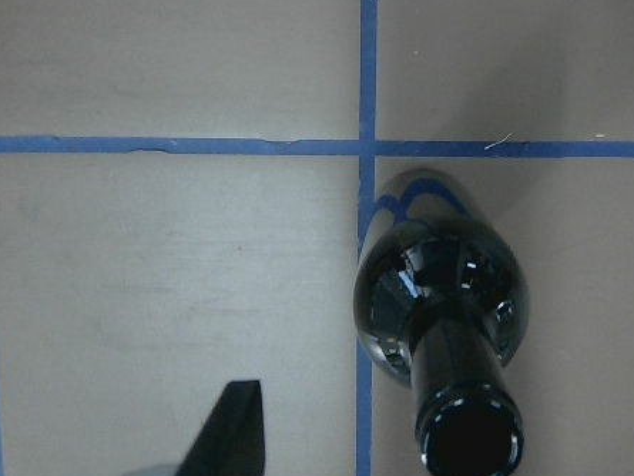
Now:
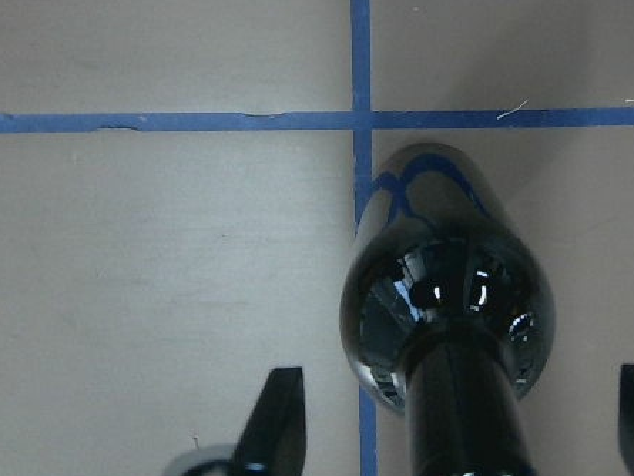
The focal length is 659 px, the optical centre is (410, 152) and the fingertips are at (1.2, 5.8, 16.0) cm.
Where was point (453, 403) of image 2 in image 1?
[446, 355]
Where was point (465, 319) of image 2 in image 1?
[457, 294]
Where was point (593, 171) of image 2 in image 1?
[568, 197]
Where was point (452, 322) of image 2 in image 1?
[446, 296]
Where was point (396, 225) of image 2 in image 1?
[399, 227]
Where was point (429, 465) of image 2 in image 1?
[428, 403]
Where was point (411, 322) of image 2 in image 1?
[411, 300]
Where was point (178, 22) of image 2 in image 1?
[210, 59]
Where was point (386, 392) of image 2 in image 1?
[393, 363]
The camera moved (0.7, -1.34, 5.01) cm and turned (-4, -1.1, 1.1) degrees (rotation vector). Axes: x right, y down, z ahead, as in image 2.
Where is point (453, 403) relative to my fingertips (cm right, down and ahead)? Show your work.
In image 1: (446, 355)
Lens distortion: small
Without the rotation = (446, 355) rotated by (4, 1.1, -1.1) degrees = (461, 305)
Parallax in y = 305 - 403 = -98 px
Pixels from centre = 305 - 152 = 153 px
Depth = (focal length * move down - pixels from centre * move ahead) / parallax = (659 * (-1.34) - 153 * 5.01) / (-98) = (-883.06 - 766.53) / (-98) = -1649.59 / (-98) = 16.8 cm
Right of the camera = (x - centre x) * depth / focal length = (453 - 410) * 16.8 / 659 = 1.1 cm
Down from the camera = (y - centre y) * depth / focal length = (403 - 152) * 16.8 / 659 = 6.4 cm
From the fingertips = (right, down, depth) - fingertips = (1.1, 6.4, 16.8) - (1.2, 5.8, 16.0) = (-0.1, 0.6, 0.8) cm
If I closed now, would that point be between the fingertips? maybe
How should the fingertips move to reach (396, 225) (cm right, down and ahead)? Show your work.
In image 1: (399, 227)
Lens distortion: small
Without the rotation = (399, 227) rotated by (4, 1.1, -1.1) degrees = (413, 181)
Parallax in y = 181 - 225 = -44 px
Pixels from centre = 181 - 152 = 29 px
Depth = (focal length * move down - pixels from centre * move ahead) / parallax = (659 * (-1.34) - 29 * 5.01) / (-44) = (-883.06 - 145.29) / (-44) = -1028.35 / (-44) = 23.4 cm
Right of the camera = (x - centre x) * depth / focal length = (396 - 410) * 23.4 / 659 = -0.5 cm
Down from the camera = (y - centre y) * depth / focal length = (225 - 152) * 23.4 / 659 = 2.6 cm
From the fingertips = (right, down, depth) - fingertips = (-0.5, 2.6, 23.4) - (1.2, 5.8, 16.0) = (-1.7, -3.2, 7.4) cm
If I closed now, would that point be between the fingertips? no
